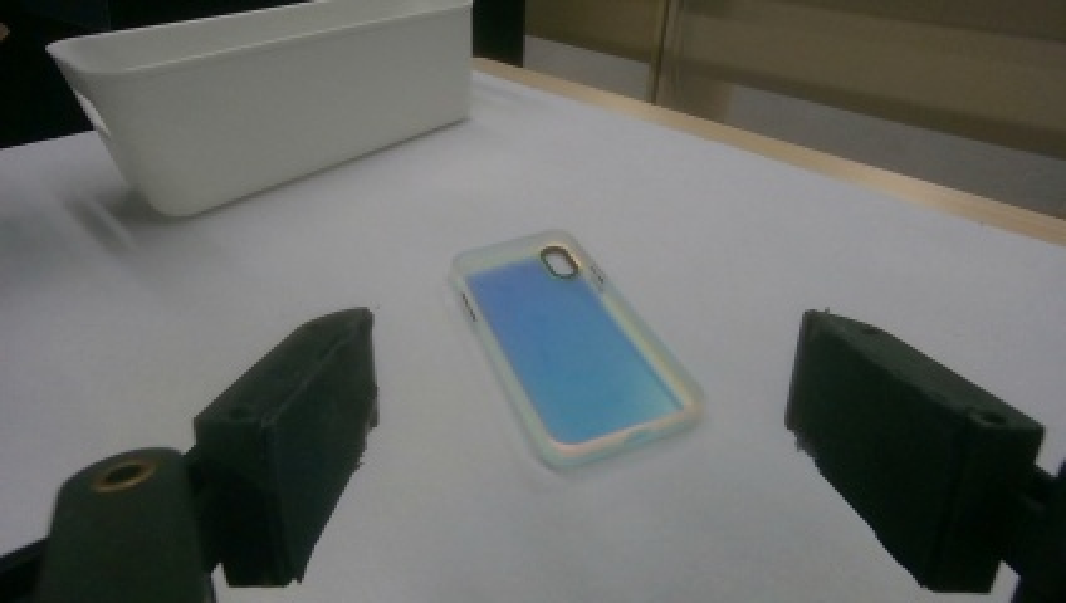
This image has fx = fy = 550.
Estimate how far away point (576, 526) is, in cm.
19.2
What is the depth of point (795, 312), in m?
0.279
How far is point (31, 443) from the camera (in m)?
0.217
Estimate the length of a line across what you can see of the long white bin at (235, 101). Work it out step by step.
True span ≈ 25.5 cm
Edges: (99, 131), (469, 75)
Apparent span = √((469 − 99)² + (131 − 75)²) = 374 px
